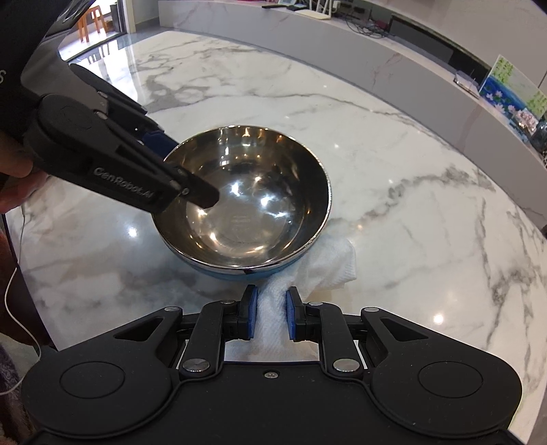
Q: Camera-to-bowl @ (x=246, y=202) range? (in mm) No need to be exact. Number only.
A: 192
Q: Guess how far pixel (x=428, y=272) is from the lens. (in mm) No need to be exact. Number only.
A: 230
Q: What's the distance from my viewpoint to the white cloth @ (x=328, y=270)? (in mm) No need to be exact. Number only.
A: 153
